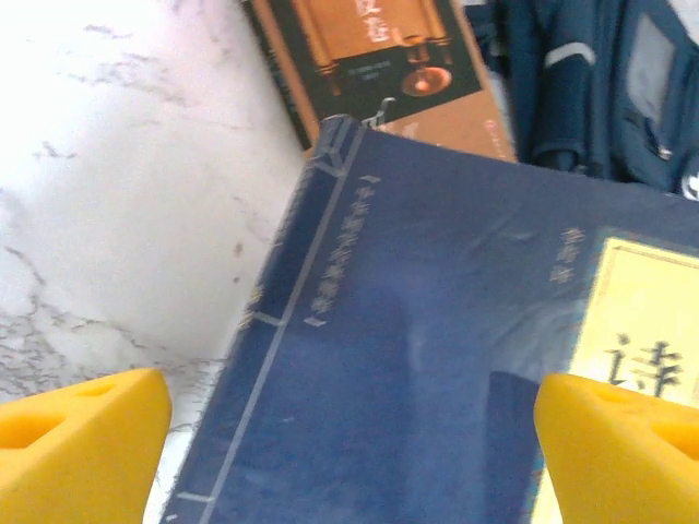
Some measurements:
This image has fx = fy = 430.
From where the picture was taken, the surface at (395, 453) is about 0.112 m away.
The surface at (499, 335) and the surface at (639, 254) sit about 0.045 m from each other.
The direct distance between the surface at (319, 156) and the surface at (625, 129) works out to 0.318 m.
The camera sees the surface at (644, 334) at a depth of 0.112 m.
